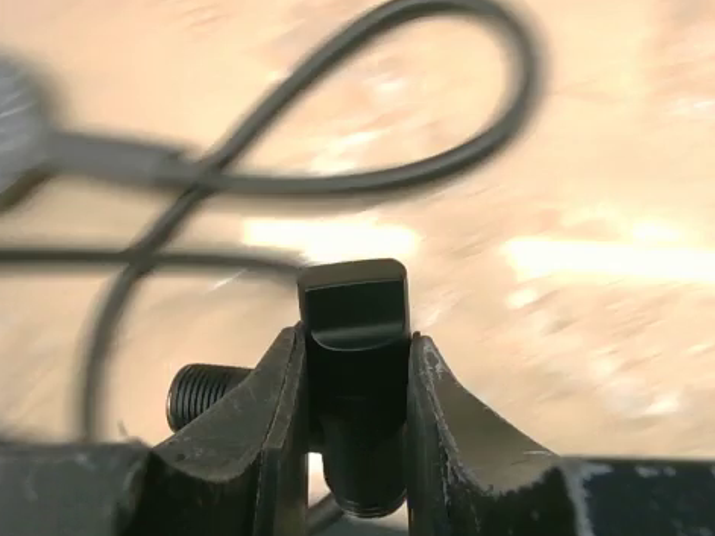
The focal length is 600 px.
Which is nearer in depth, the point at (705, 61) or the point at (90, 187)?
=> the point at (705, 61)
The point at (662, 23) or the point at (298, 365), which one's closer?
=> the point at (298, 365)
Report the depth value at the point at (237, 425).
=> 0.083 m
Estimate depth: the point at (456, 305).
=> 0.310 m
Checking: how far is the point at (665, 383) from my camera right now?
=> 0.275 m
